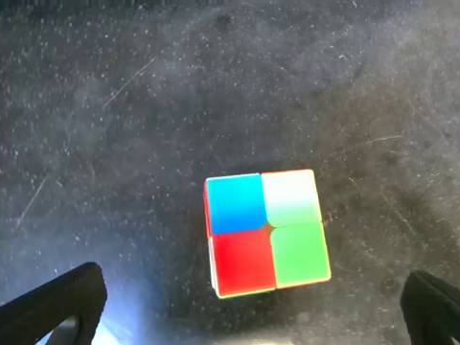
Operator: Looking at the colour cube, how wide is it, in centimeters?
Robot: 4.9 cm
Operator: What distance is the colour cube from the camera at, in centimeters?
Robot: 13.3 cm
